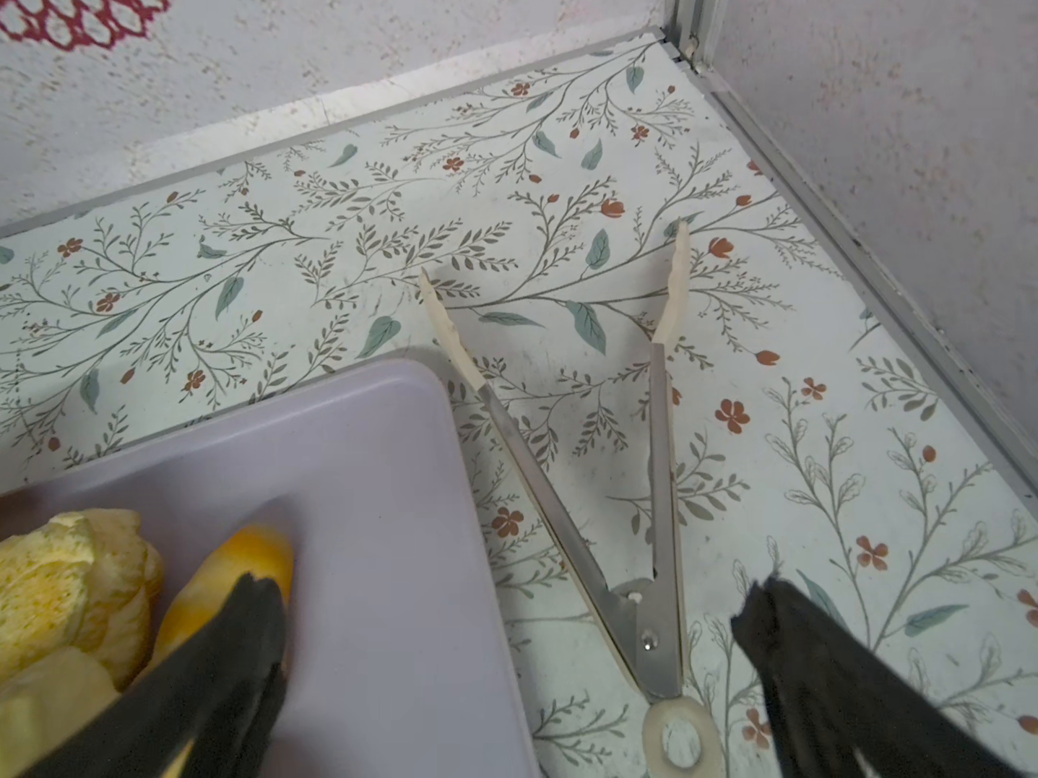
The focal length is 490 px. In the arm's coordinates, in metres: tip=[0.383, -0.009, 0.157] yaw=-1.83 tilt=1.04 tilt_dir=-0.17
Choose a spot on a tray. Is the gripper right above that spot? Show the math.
Tray: pixel (339, 460)
Going straight down, the gripper lands at: (565, 640)
Error right in the image ≈ -0.117 m
Error up in the image ≈ 0.080 m
Image right, in the arm's axes = (cos(yaw), sin(yaw)) = (cos(-1.83), sin(-1.83)) = (-0.256, -0.967)
Image up, in the arm's axes = (-sin(yaw), cos(yaw)) = (0.967, -0.256)
Move = error right · image right + error up · image up = -0.117 · (-0.256, -0.967) + 0.080 · (0.967, -0.256) = (0.107, 0.093) m
New position = tip + move = (0.383, -0.009) + (0.107, 0.093) = (0.490, 0.084) m
Distance to move = √(0.107² + 0.093²) = 0.142 m
Lined up (within 0.02 m)? 0.142 ≥ 0.02, so no
